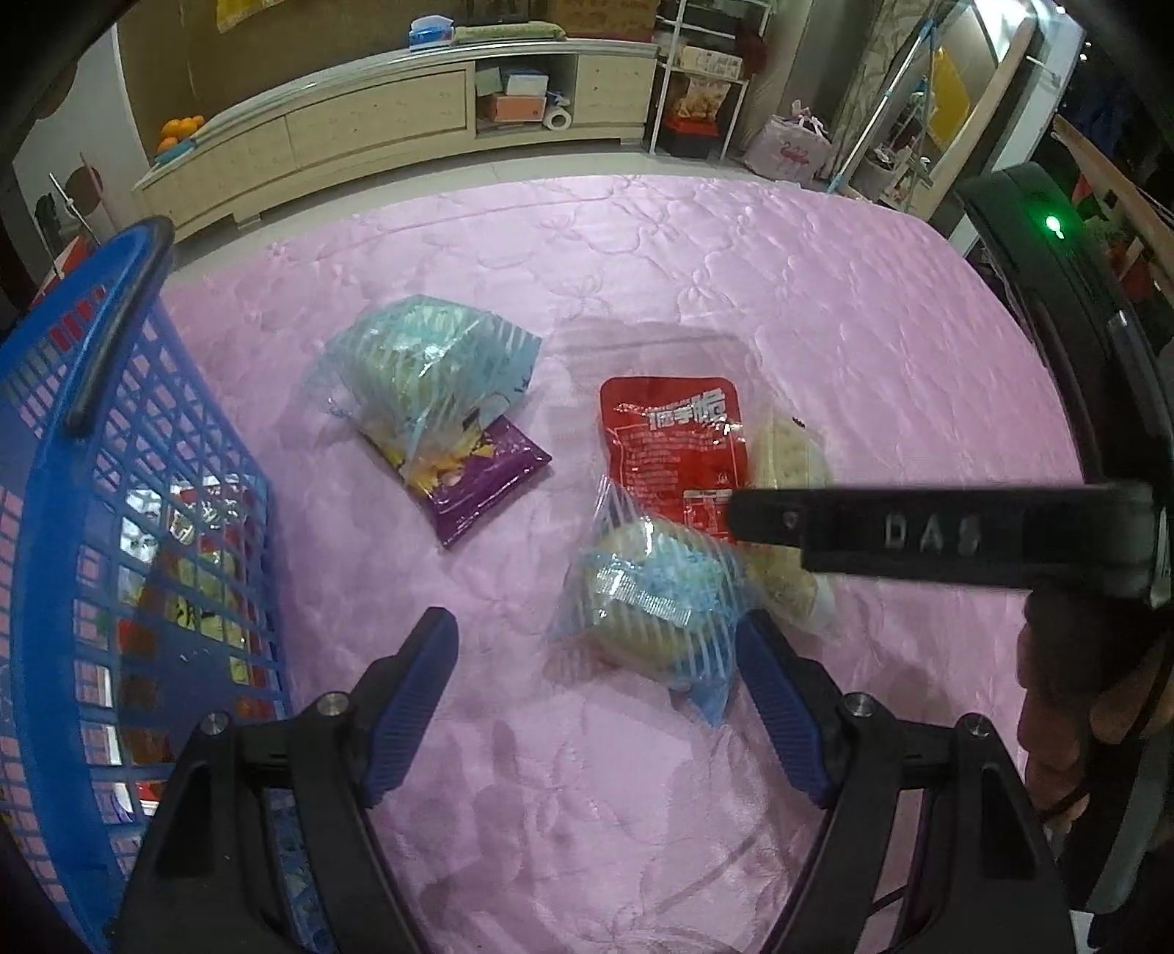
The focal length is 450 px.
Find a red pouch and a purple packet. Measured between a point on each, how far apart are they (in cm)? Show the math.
Red pouch: pixel (674, 432), depth ≈ 18.4 cm
Purple packet: pixel (483, 485), depth ≈ 16.6 cm
Offset in the image plane ≈ 7.8 cm
Depth offset = 18.4 - 16.6 = 1.8 cm
Straight-line distance = √(offset in the image plane² + depth offset²) = √(7.8² + 1.8²) = 8.0 cm
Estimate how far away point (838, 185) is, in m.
1.264
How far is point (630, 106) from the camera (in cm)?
107.0
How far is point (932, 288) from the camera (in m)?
0.302
